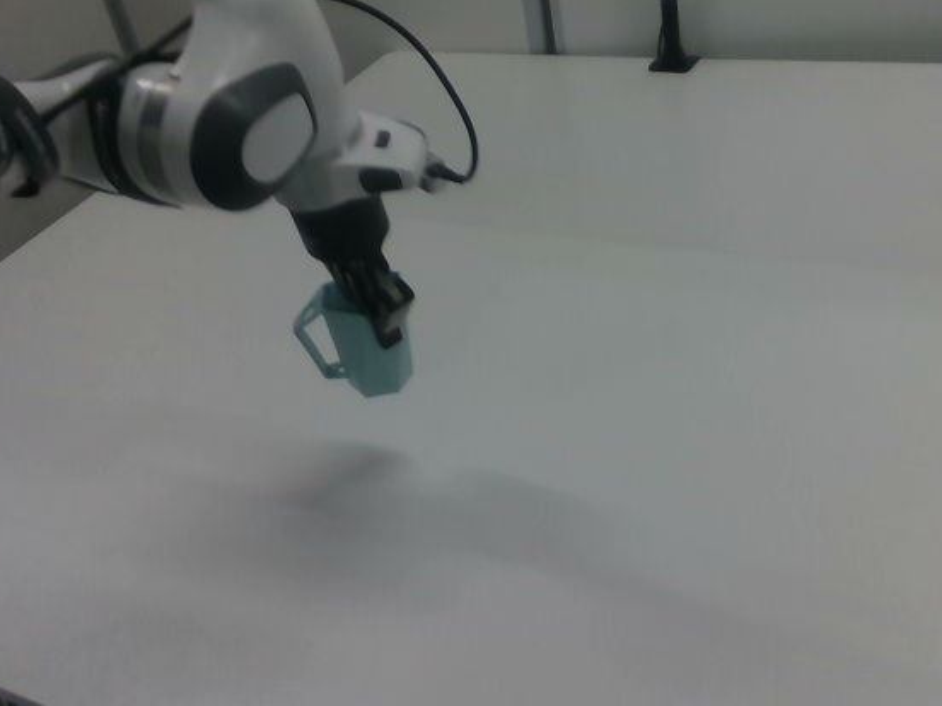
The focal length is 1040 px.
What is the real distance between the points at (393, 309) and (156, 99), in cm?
27.4
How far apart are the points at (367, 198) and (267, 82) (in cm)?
15.8
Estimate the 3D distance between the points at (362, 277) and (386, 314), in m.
0.037
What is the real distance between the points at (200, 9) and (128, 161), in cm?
11.4
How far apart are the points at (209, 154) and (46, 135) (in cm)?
11.5
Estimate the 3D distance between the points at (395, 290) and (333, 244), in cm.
6.4
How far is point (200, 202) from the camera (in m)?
0.698
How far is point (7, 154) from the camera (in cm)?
65.8
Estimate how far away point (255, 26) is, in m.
0.698
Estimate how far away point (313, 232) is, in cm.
83.1
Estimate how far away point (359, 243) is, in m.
0.841
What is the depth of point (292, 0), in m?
0.715
